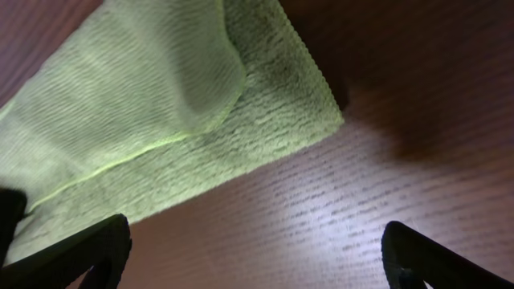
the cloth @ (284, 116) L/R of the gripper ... Right.
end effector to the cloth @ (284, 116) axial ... 4.5 centimeters.
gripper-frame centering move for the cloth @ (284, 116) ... 1.4 centimeters right and 3.2 centimeters up.
